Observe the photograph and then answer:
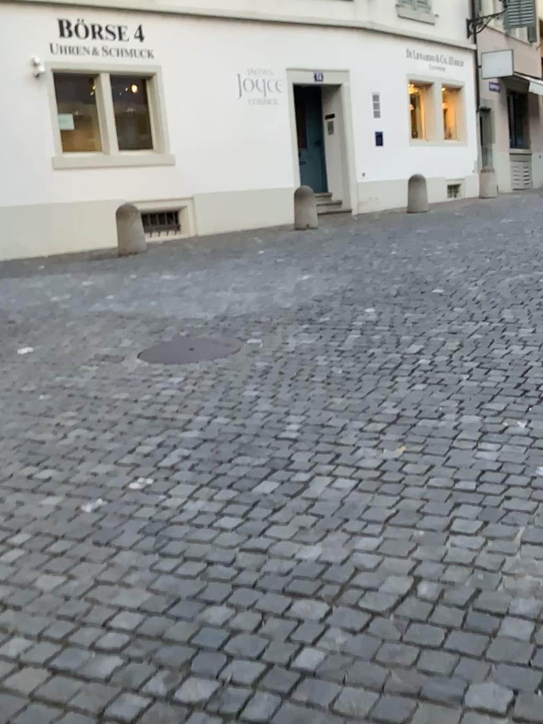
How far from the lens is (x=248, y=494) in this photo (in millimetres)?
3550

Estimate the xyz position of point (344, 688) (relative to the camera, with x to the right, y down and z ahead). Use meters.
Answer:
(0.19, 0.83, 2.25)

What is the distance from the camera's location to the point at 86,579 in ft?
9.81

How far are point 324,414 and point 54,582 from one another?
1868 millimetres

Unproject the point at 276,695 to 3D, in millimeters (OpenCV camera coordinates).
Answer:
(14, 849, 2257)

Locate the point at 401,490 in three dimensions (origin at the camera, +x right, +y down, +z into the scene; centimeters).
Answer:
(51, 50, 341)

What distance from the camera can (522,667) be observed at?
7.31ft

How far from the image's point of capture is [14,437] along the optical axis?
4.66 m

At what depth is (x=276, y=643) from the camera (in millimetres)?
2478

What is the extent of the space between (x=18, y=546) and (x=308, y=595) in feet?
3.99

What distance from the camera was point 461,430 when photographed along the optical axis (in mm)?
3996

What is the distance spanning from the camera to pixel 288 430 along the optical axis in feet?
14.1

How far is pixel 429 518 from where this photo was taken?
313 centimetres

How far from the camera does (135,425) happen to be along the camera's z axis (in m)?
4.65
